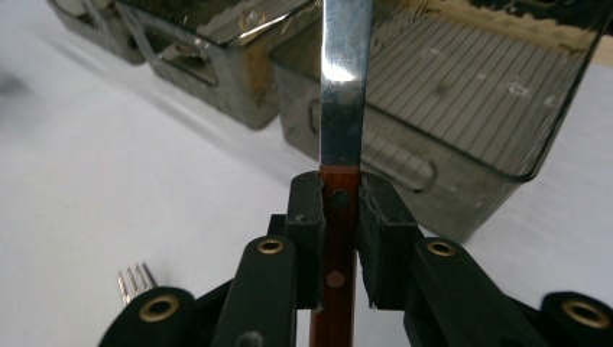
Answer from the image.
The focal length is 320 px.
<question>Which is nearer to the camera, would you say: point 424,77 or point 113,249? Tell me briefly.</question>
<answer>That would be point 113,249.</answer>
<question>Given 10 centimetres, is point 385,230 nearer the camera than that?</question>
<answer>Yes</answer>
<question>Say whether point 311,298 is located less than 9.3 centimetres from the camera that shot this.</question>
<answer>Yes</answer>
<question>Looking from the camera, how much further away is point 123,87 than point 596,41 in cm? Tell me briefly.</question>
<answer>Point 123,87 sits 12.3 centimetres further back.</answer>
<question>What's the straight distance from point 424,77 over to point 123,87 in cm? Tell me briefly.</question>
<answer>It's about 28.8 centimetres.</answer>
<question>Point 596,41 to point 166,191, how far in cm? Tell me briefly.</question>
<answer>I'd say 29.3 centimetres.</answer>
